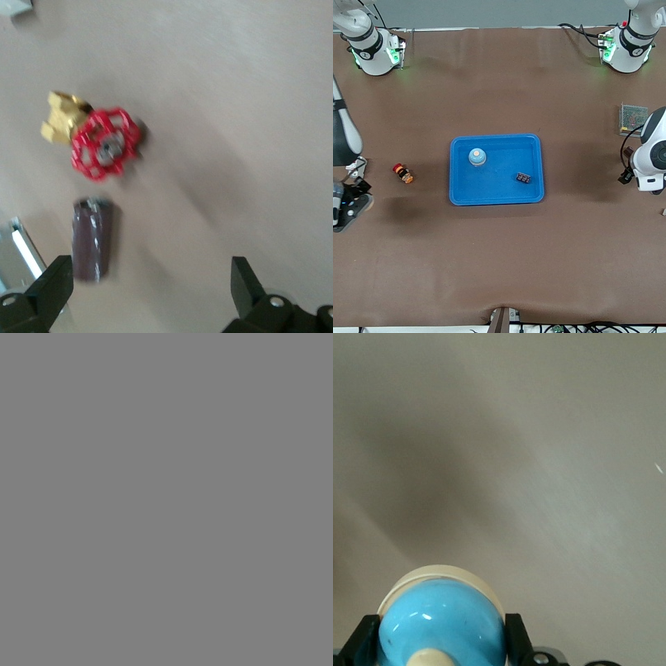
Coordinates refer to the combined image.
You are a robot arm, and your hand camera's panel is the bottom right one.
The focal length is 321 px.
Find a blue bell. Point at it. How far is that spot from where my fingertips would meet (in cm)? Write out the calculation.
Where the fingertips would meet: at (441, 627), depth ≈ 16.4 cm
Blue bell: at (442, 643), depth ≈ 12.4 cm
Forward = object depth - fingertip depth = 12.4 - 16.4 = -4.0 cm
Right of the fingertips ≈ 0.3 cm
Down from the fingertips ≈ -0.8 cm
Distance = √(forward² + right² + down²) = √((-4.0)² + 0.3² + (-0.8)²) = 4.1 cm
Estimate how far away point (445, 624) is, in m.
0.127
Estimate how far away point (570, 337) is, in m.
0.249
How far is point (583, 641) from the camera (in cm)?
29.5
